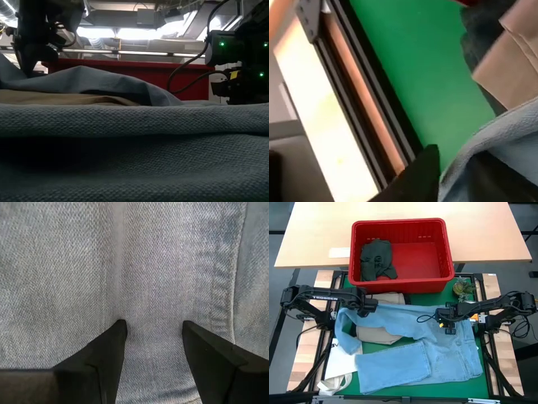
From the camera, how far is the drawn leg at (462, 161) in cm? Answer in JSON.
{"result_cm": 9.3}
Is it the case that the spot at (520, 179) lies farther from the camera than the spot at (357, 69)? Answer in JSON.
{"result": false}
Would the spot at (325, 13) be more than 80 cm from the camera in this shot? Answer in JSON.
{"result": false}
What depth does the camera see the spot at (391, 146) at in cm? Answer in JSON.
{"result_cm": 30.7}
